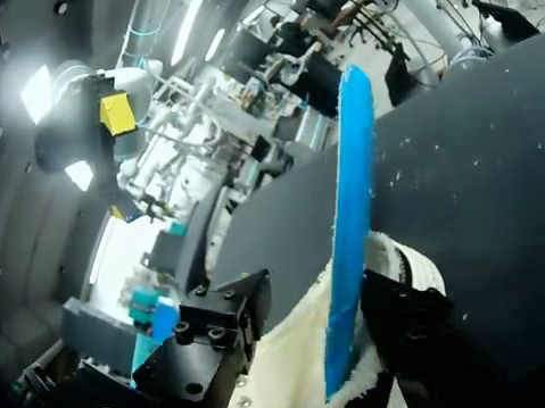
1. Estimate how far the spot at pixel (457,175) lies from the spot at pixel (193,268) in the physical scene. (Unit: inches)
Approximately 47.8 inches.
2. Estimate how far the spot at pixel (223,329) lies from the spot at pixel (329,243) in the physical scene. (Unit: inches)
Approximately 7.6 inches.
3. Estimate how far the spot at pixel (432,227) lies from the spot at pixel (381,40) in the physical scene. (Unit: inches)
Approximately 49.6 inches.
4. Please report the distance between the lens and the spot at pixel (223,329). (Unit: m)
Approximately 0.070 meters.
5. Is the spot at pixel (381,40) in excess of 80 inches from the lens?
No.
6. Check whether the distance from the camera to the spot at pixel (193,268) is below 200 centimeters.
Yes.
